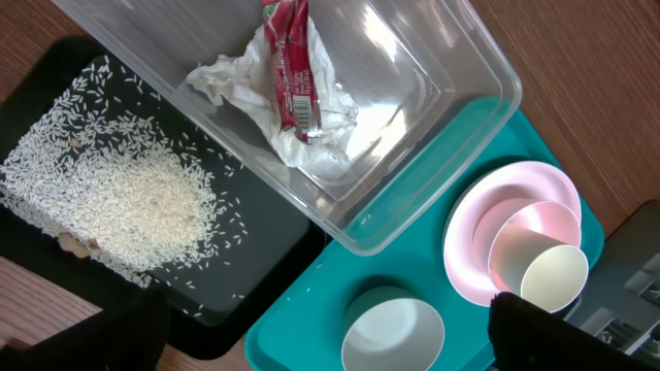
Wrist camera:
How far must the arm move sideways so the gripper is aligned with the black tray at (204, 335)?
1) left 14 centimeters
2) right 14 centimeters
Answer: 1
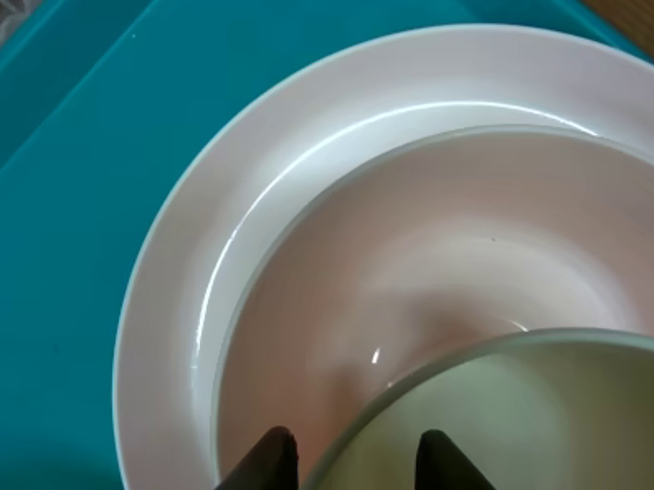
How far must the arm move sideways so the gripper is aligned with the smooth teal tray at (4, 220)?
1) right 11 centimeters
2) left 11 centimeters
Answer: 2
